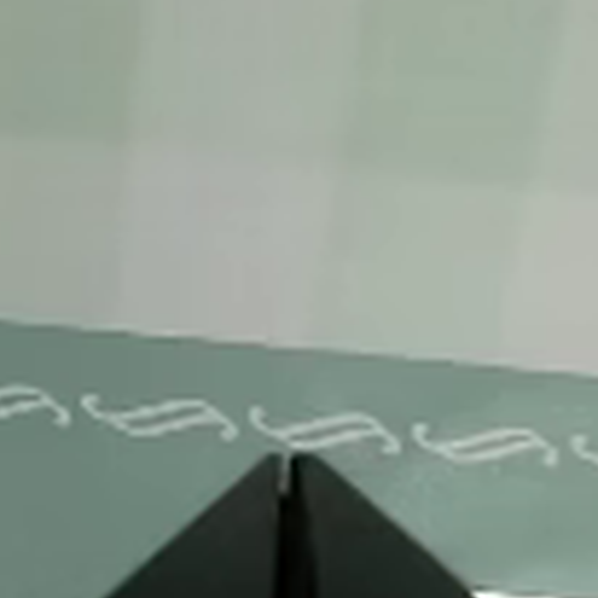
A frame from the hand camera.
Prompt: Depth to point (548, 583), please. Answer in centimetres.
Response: 32.4 cm

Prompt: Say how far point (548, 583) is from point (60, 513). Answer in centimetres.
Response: 11.7 cm

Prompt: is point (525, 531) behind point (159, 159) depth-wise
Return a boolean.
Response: True

